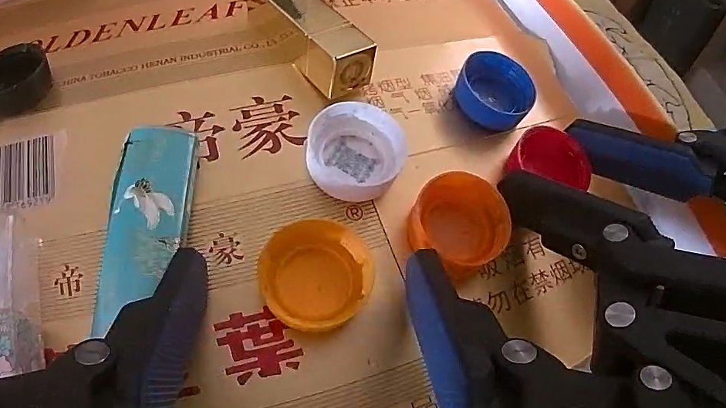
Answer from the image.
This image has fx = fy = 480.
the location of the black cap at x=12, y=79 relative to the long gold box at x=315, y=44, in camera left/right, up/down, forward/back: 11.2 cm to the left, 0.9 cm down and 0.4 cm back
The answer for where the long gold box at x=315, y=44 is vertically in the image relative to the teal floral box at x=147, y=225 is up.
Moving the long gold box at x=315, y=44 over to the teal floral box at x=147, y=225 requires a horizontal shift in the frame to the left.
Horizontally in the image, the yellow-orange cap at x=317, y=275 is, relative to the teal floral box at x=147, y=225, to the right.
